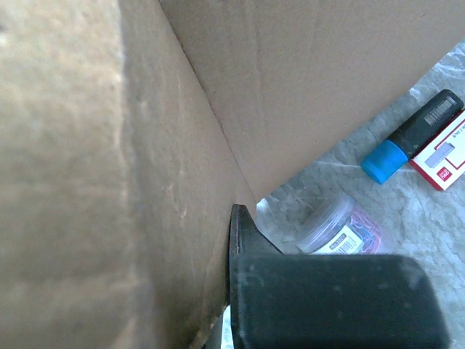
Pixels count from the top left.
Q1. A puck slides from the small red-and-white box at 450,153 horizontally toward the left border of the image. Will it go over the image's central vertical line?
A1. Yes

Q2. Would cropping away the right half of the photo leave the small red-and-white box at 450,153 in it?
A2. No

